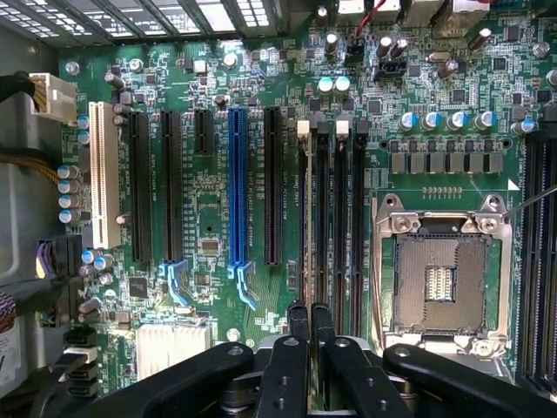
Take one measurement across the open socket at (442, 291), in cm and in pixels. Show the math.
True size ≈ 8.1 cm
Edges: (442, 211), (442, 351)
Size in the image = 351 - 211 = 140 px
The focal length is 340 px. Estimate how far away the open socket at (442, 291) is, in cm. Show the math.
Depth = focal length * true size / size in the image = 340 * 8.1 / 140 = 19.7 cm
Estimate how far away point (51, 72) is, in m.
0.21
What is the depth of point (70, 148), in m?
0.21
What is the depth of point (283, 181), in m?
0.20
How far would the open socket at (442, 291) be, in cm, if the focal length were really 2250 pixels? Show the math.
Depth = focal length * true size / size in the image = 2250 * 8.1 / 140 = 130.2 cm
